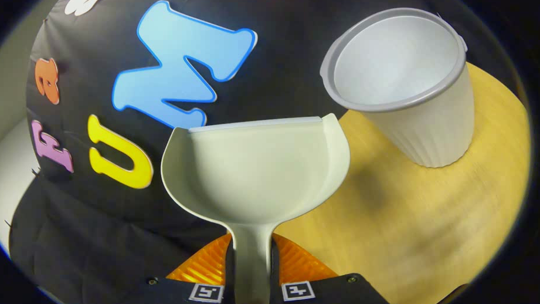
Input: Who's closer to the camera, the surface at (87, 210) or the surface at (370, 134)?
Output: the surface at (370, 134)
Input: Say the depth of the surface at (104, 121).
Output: approximately 37 centimeters
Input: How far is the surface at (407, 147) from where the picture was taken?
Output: approximately 26 centimeters
